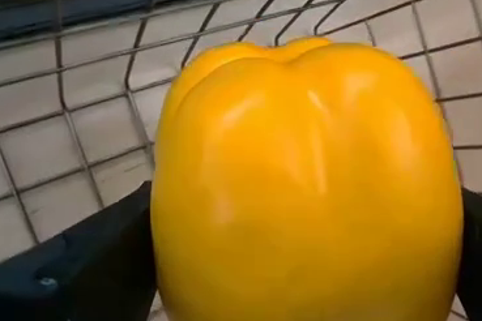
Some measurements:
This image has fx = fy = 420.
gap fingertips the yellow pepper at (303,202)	2.6cm
